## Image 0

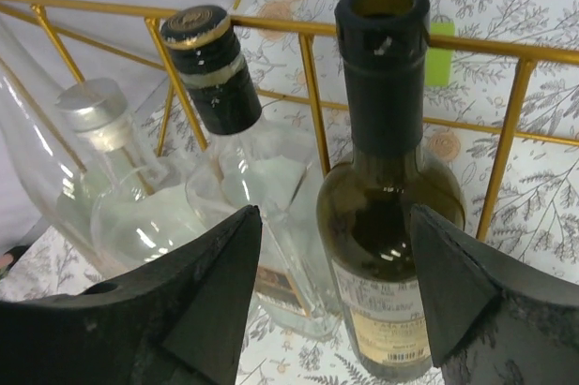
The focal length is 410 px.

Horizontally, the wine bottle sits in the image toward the right.
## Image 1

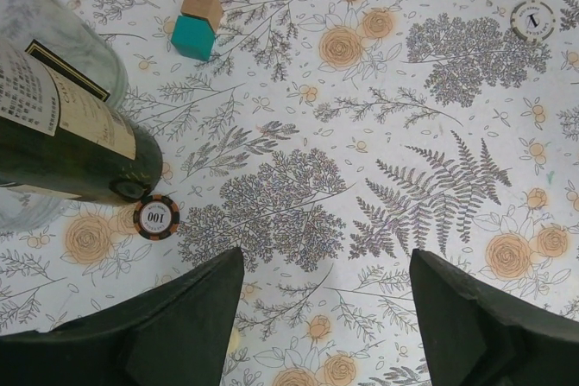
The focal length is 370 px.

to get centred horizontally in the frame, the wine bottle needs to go right.
